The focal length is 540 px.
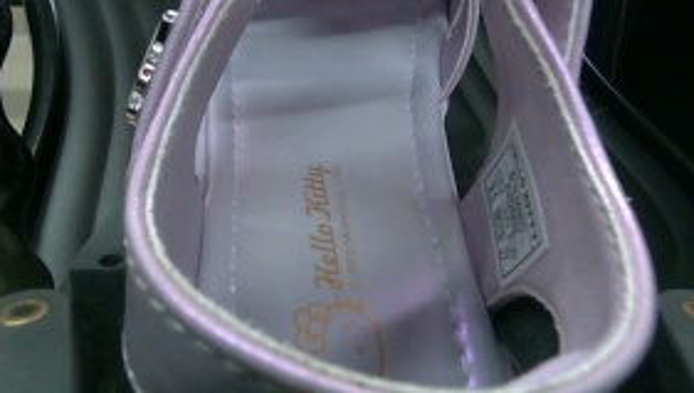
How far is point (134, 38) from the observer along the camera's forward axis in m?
0.230

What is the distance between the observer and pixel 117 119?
0.658ft

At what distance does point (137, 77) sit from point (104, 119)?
0.092ft

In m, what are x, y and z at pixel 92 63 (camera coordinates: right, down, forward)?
(-0.107, -0.056, 0.213)

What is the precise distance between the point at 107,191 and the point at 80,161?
17mm

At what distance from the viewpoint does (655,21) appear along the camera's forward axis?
0.724 metres

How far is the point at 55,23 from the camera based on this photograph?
211 millimetres

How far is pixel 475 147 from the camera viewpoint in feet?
0.810

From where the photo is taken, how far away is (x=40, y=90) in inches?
7.34

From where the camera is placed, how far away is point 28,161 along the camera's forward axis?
15.4 centimetres

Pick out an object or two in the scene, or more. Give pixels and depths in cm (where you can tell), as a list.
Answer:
- black shelf (80,65): 20.9 cm
- sandal (339,186)

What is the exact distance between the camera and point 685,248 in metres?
0.218

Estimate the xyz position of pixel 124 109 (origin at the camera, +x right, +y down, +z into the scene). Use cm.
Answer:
(-8.9, -3.5, 20.5)

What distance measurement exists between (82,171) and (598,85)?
0.238 meters
